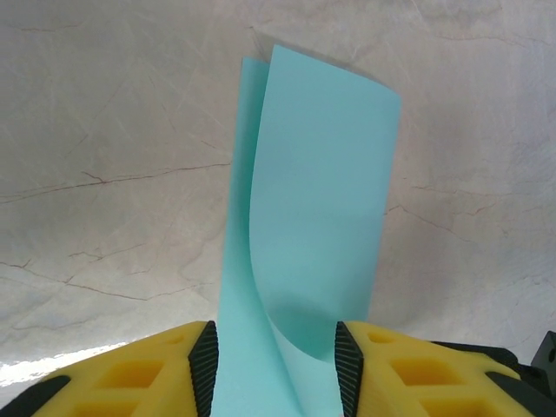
Prompt: What is the depth gap between the gripper fingertips and the paper located at (304, 239), along the approach direction only?
A) 86mm
B) 59mm
C) 40mm
Response: A

